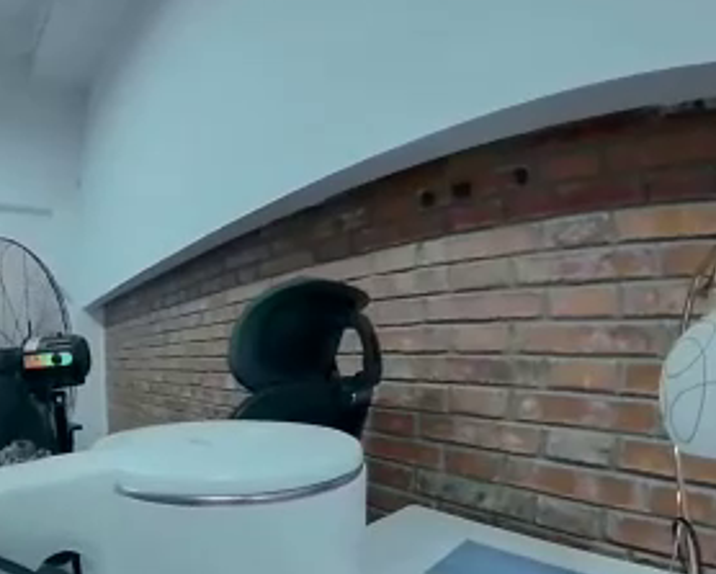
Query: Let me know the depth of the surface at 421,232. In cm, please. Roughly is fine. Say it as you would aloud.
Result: eighty-six centimetres
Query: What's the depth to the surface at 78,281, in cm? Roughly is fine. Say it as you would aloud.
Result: two hundred twenty-six centimetres
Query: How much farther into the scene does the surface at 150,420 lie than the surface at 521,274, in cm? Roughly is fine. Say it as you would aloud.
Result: ninety-one centimetres
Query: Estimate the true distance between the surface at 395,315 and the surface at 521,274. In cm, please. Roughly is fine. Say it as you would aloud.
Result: twenty-seven centimetres
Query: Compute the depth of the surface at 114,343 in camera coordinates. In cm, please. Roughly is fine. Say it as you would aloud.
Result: two hundred seven centimetres
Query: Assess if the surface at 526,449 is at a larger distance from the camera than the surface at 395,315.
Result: no
